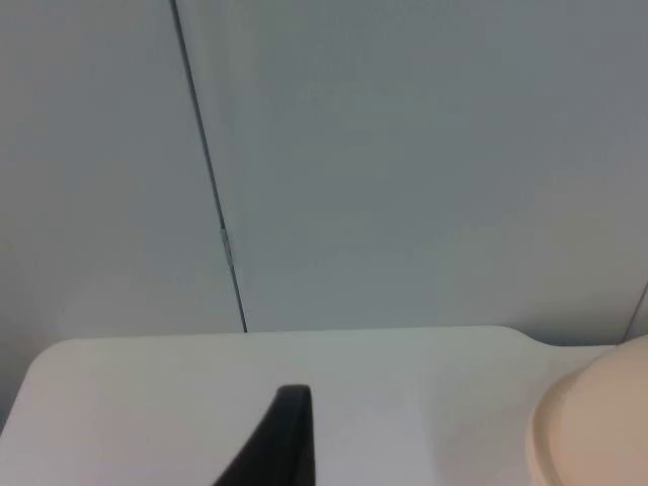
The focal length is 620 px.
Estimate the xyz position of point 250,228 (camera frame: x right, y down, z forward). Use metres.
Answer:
(-0.069, -0.023, 0.549)

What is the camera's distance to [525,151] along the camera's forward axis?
496 mm

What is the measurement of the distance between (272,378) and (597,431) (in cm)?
32.4

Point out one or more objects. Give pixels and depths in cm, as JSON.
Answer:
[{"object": "grey partition wall", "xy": [405, 152], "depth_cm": 49.5}]

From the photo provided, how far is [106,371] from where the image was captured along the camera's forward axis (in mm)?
620

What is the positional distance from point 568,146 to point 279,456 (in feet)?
1.52

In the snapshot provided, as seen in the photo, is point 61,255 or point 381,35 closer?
point 381,35

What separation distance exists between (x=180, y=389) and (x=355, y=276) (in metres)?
0.20

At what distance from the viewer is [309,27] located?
422mm

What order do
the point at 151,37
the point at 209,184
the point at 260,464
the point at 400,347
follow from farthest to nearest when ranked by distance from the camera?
the point at 400,347 → the point at 209,184 → the point at 151,37 → the point at 260,464

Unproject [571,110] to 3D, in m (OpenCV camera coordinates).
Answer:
(0.183, -0.108, 0.472)

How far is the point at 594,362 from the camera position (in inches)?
15.21

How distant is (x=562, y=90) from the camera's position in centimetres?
46.0

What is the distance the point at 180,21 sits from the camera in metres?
0.42

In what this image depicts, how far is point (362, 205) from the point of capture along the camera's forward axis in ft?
1.75

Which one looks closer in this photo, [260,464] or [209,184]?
[260,464]

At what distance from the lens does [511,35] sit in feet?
1.41

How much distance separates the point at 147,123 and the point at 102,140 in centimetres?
4.0
